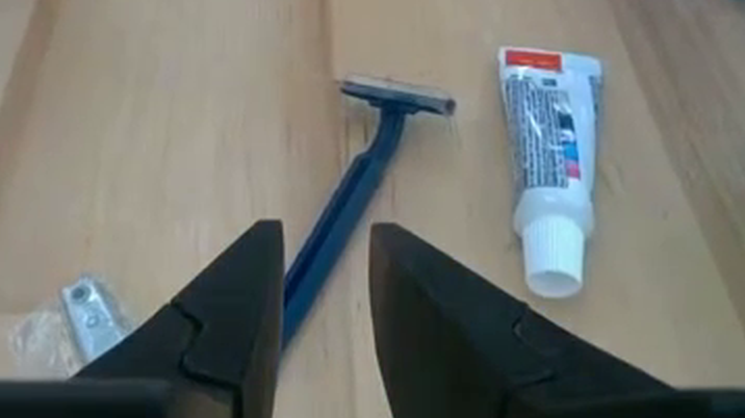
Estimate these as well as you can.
The toothpaste tube would fall on which page of a book spread, right or left, if the image is printed mirrored?
left
If this photo were mirrored left to right, would the toothpaste tube end up on the right half?
no
